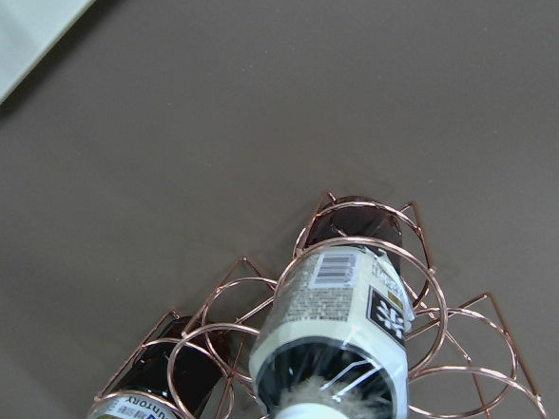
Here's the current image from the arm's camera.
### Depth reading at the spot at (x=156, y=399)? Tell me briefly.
286mm.

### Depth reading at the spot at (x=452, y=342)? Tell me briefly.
372mm.

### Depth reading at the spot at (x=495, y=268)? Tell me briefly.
344mm.

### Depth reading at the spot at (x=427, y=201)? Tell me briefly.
329mm.

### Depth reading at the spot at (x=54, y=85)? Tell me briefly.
323mm.

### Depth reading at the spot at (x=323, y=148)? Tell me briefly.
322mm.

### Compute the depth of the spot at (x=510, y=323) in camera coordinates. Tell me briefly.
Depth: 361mm.

